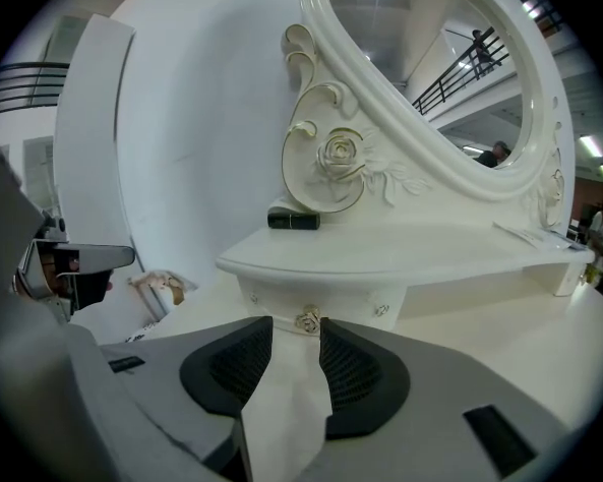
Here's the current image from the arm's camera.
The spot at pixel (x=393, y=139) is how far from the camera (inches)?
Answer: 6.3 inches
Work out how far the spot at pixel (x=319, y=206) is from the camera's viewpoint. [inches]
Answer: 8.3 inches
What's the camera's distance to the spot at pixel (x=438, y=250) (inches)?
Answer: 4.6 inches
